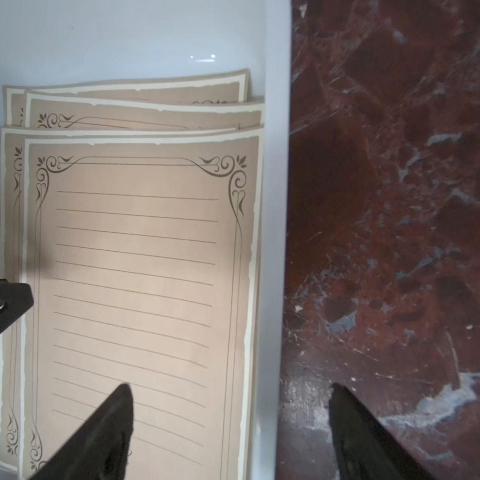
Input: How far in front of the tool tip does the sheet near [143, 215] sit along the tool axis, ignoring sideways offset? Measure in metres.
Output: 0.102 metres
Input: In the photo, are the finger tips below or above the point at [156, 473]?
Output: above
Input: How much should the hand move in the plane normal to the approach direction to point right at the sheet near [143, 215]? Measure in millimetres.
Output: left by 58 millimetres, then up by 23 millimetres
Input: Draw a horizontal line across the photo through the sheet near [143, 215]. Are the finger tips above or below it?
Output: below
